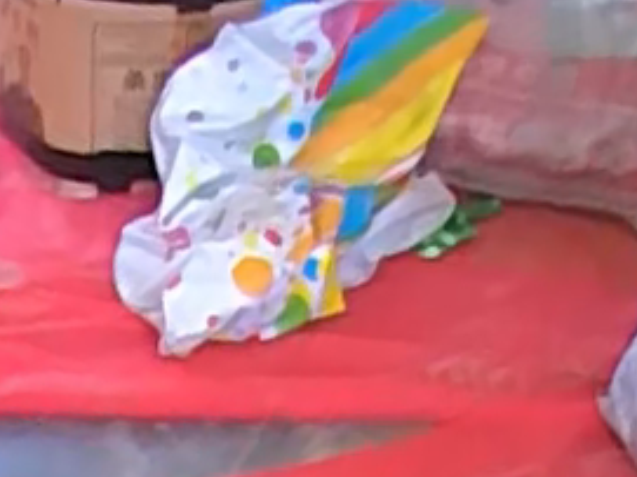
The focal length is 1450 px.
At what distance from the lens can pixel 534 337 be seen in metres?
1.55

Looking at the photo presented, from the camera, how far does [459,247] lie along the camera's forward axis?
1759 millimetres

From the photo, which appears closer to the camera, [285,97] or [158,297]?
[158,297]

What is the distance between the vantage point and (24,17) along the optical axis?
1.92 metres

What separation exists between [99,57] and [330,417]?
2.133 feet

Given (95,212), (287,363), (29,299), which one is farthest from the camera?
(95,212)

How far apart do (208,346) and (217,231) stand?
20.5 centimetres

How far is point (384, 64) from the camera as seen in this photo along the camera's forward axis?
1.83 m

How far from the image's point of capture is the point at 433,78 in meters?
1.85

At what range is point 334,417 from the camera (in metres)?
1.45

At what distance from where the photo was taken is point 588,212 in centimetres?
182.6

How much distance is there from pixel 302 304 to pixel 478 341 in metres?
0.20

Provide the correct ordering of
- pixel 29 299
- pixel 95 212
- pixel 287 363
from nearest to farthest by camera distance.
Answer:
pixel 287 363 → pixel 29 299 → pixel 95 212

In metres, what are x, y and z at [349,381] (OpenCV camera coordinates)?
(0.031, 0.144, 1.459)

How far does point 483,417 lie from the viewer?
4.729ft

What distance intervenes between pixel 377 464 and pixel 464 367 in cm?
18.9

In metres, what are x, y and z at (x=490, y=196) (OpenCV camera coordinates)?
(0.225, -0.056, 1.893)

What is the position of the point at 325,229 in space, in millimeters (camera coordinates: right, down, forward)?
(7, -10, 1486)

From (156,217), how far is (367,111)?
1.189 ft

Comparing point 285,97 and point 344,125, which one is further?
point 344,125

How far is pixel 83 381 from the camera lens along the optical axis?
4.983 feet

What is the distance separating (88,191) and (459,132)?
0.49m

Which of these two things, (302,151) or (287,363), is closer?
(287,363)
